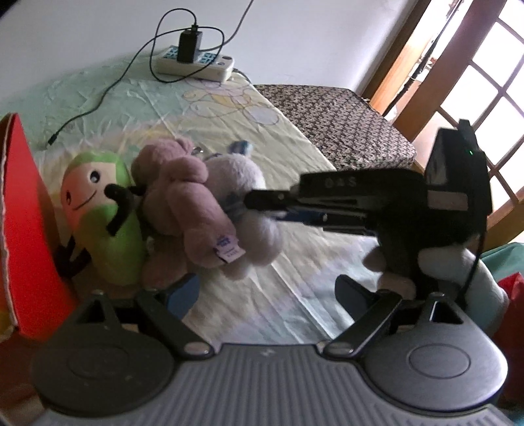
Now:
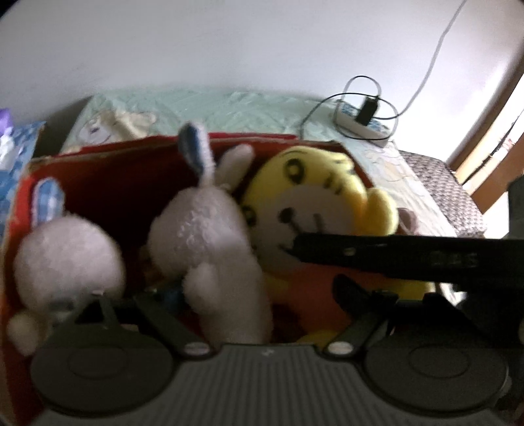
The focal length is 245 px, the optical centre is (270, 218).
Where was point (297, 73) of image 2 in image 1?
[115, 37]
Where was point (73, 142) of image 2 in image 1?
out of view
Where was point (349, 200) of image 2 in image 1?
out of view
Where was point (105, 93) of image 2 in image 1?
out of view
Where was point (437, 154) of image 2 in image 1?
[340, 83]
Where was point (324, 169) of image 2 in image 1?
out of view
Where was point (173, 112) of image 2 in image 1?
out of view
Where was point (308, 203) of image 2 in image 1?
out of view
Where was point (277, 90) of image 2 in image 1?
[100, 62]
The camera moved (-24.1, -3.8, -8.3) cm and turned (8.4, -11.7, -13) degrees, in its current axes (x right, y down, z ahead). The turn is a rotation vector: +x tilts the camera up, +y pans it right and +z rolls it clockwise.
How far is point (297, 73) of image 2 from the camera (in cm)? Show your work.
Match in image 1: (115, 37)
Lens distortion: too large to triangulate
Depth by eye ≈ 54.5 cm
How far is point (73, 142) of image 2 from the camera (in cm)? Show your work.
Match in image 1: out of view, so can't triangulate
Depth by eye ≈ 29.6 cm
